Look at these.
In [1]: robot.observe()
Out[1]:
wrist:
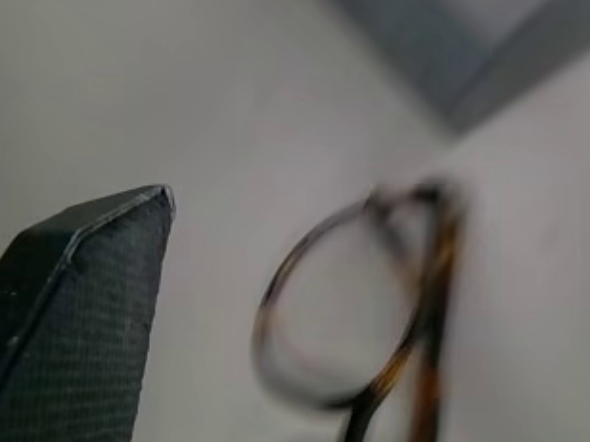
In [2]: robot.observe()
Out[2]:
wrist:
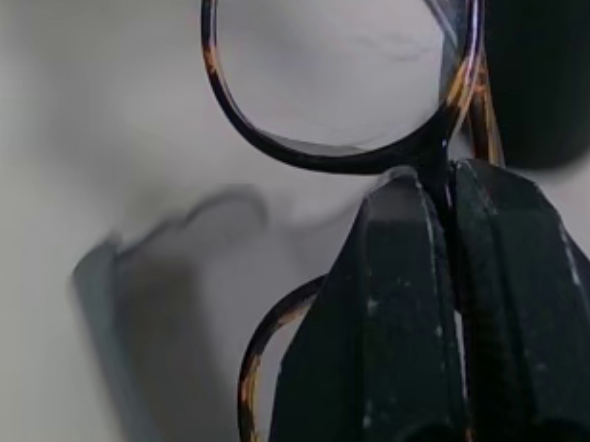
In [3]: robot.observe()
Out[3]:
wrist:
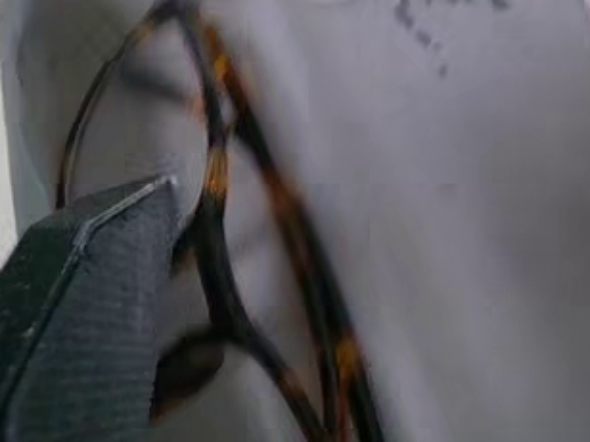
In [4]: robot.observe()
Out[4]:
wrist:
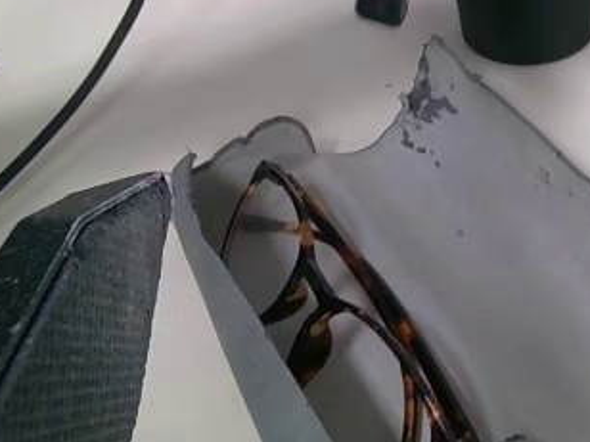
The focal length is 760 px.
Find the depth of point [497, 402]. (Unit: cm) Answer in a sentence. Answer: The estimated depth of point [497, 402] from the camera is 21.0 cm.
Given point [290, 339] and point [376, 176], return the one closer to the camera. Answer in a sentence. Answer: Between point [290, 339] and point [376, 176], the one more in the foreground is point [290, 339].
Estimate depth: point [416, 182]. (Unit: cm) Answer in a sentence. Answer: Along the camera's viewing axis, point [416, 182] is 27.4 cm out.
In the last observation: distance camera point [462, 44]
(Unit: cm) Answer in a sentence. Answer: In camera coordinates, point [462, 44] has a depth of 32.1 cm.
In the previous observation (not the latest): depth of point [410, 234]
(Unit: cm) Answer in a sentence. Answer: The distance between the lens and point [410, 234] is 15.5 cm.
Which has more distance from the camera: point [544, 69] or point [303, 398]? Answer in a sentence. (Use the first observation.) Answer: Of point [303, 398] and point [544, 69], the one with the larger depth is point [544, 69].
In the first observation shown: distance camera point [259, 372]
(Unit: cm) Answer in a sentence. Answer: The z-distance from the camera to point [259, 372] is 18.0 cm.
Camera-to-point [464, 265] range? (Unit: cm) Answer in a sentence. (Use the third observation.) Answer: From where the picture was taken, point [464, 265] is about 15.1 cm away.
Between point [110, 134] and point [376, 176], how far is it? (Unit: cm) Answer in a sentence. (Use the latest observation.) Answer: Point [110, 134] lies at a distance from point [376, 176] of about 12.7 cm.
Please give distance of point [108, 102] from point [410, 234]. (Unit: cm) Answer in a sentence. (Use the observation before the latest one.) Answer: The distance separating point [108, 102] and point [410, 234] is roughly 7.1 cm.
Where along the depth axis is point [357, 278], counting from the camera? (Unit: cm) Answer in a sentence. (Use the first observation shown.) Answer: The distance from the camera to point [357, 278] is 18.7 cm.
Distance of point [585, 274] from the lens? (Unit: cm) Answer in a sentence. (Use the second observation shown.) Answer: Point [585, 274] sits 7.0 cm from the camera.
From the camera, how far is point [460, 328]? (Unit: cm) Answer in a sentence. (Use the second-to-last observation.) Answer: The distance between the lens and point [460, 328] is 14.5 cm.
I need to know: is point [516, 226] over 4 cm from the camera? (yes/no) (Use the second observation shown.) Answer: Yes
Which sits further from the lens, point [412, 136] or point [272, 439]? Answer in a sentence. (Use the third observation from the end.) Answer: Between point [412, 136] and point [272, 439], the one that lies farther from the camera is point [412, 136].
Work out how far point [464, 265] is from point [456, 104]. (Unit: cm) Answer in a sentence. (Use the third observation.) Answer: The distance of point [464, 265] from point [456, 104] is about 3.9 cm.
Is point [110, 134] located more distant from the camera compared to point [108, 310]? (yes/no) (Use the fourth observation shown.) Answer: Yes
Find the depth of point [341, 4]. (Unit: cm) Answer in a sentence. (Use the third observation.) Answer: The distance between the lens and point [341, 4] is 18.4 cm.
